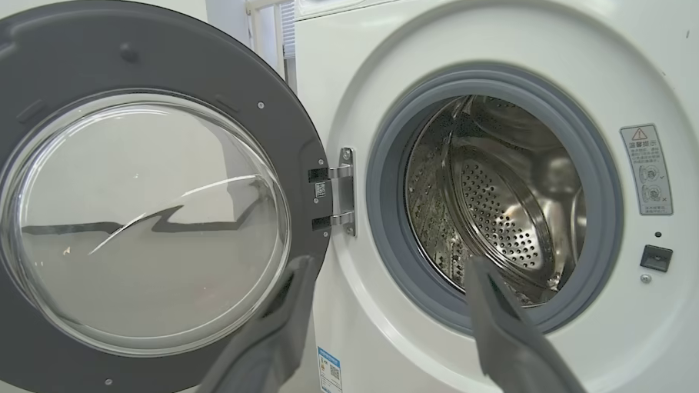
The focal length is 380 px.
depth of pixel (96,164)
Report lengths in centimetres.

approximately 38 centimetres

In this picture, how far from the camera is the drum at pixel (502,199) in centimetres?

approximately 74 centimetres

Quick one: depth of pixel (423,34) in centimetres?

approximately 44 centimetres

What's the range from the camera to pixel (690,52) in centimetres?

approximately 26 centimetres

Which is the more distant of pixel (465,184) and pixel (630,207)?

pixel (465,184)

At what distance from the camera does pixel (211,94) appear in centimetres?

approximately 44 centimetres

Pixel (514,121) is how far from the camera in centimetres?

approximately 67 centimetres

